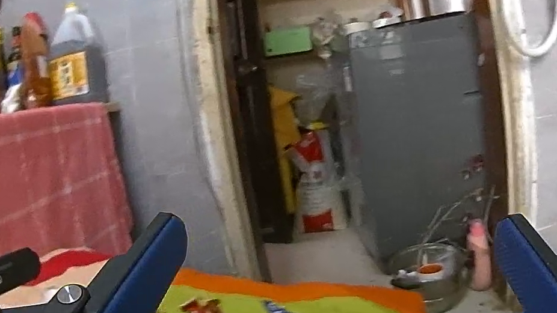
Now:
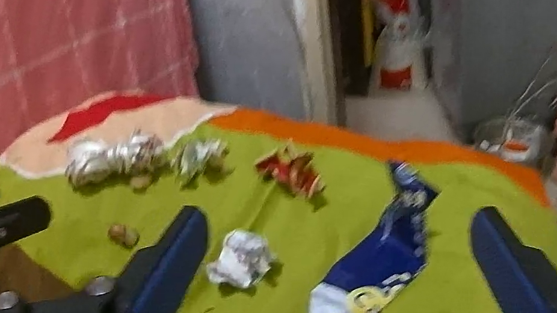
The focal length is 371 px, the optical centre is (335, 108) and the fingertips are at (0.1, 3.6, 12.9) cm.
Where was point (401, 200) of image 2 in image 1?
out of view
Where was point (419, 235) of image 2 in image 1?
out of view
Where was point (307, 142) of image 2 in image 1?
[216, 290]
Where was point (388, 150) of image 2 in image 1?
[282, 292]
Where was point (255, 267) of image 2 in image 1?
out of view
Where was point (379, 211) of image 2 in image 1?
out of view
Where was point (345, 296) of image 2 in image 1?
out of view
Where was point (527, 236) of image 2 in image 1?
out of view
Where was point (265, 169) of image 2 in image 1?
[187, 310]
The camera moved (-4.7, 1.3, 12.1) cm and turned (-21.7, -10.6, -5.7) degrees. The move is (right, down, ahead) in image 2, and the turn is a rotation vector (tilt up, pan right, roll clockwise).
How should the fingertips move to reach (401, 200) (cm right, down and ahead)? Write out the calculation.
In image 1: out of view, so can't triangulate
Depth ≈ 22.0 cm
Right of the camera ≈ 4.1 cm
Down from the camera ≈ 5.6 cm
From the fingertips = (right, down, depth) - fingertips = (4.1, 5.6, 22.0) - (0.1, 3.6, 12.9) = (4.0, 2.0, 9.1) cm
Is that point where the fingertips would close? no
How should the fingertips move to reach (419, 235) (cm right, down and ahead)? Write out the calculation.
In image 1: out of view, so can't triangulate
Depth ≈ 21.1 cm
Right of the camera ≈ 5.1 cm
Down from the camera ≈ 7.7 cm
From the fingertips = (right, down, depth) - fingertips = (5.1, 7.7, 21.1) - (0.1, 3.6, 12.9) = (5.0, 4.1, 8.2) cm
Is that point where the fingertips would close? no
